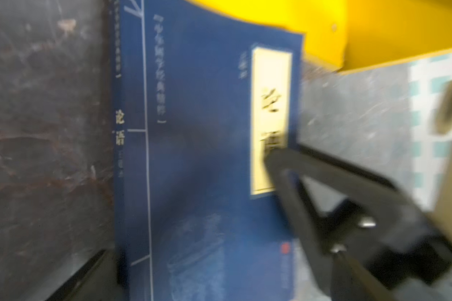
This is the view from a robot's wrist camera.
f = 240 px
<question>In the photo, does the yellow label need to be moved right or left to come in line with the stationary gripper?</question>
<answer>left</answer>
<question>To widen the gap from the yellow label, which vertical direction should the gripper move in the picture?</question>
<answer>down</answer>
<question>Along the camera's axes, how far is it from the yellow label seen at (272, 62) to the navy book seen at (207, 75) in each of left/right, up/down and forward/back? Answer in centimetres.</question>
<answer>4.4 centimetres to the left / 1.5 centimetres down / 3.3 centimetres back</answer>
